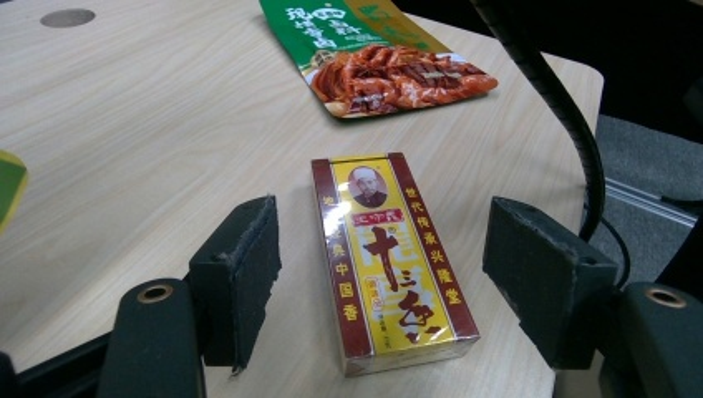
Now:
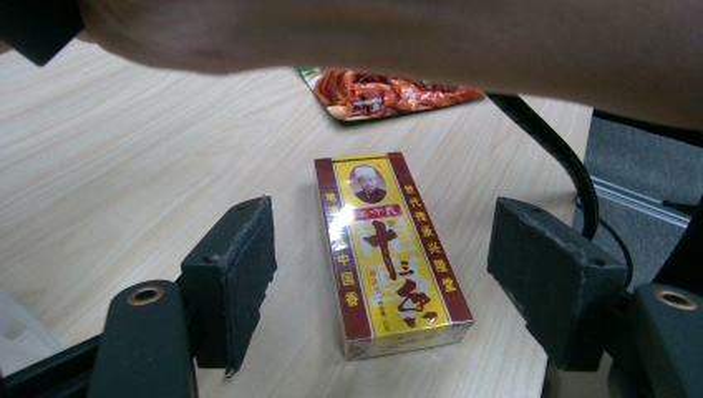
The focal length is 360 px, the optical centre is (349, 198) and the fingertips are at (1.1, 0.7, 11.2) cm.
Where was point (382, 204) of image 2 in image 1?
[382, 209]
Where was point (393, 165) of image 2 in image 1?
[394, 166]
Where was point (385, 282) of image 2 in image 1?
[386, 293]
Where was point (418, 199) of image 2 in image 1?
[420, 203]
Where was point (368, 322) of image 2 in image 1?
[368, 338]
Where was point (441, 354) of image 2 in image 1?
[445, 368]
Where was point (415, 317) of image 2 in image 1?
[418, 332]
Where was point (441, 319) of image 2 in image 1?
[446, 334]
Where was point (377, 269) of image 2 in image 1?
[377, 279]
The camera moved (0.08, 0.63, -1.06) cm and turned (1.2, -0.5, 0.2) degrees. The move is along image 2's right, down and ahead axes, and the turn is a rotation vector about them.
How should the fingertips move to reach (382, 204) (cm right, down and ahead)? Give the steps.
Same point in image 1: (382, 209)
Lens distortion: small
With the camera's turn undone = (382, 209) rotated by (-1.2, 0.5, -0.2) degrees = (385, 216)
Parallax in y = 216 - 204 = 12 px
Pixels from centre = 216 - 198 = 18 px
Depth = (focal length · move down - pixels from centre · move ahead) / parallax = (360 · 0.63 - 18 · (-1.06)) / 12 = (226.8 - (-19.08)) / 12 = 245.88 / 12 = 20.5 cm
Right of the camera = (x - centre x) · depth / focal length = (382 - 349) · 20.5 / 360 = 1.9 cm
Down from the camera = (y - centre y) · depth / focal length = (204 - 198) · 20.5 / 360 = 0.3 cm
Offset = (right, down, depth) - fingertips = (1.9, 0.3, 20.5) - (1.1, 0.7, 11.2) = (0.8, -0.4, 9.3) cm
If I closed now, would that point be between the fingertips? no
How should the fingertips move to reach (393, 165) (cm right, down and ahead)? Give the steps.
Same point in image 1: (394, 166)
Lens distortion: small
With the camera's turn undone = (394, 166) rotated by (-1.2, 0.5, -0.2) degrees = (397, 173)
Parallax in y = 173 - 165 = 8 px, too small to triangulate
Depth by eye ≈ 22.7 cm
Right of the camera = (x - centre x) · depth / focal length = (393 - 349) · 22.7 / 360 = 2.8 cm
Down from the camera = (y - centre y) · depth / focal length = (165 - 198) · 22.7 / 360 = -2.1 cm
Offset = (right, down, depth) - fingertips = (2.8, -2.1, 22.7) - (1.1, 0.7, 11.2) = (1.7, -2.8, 11.5) cm
If I closed now, would that point be between the fingertips? no
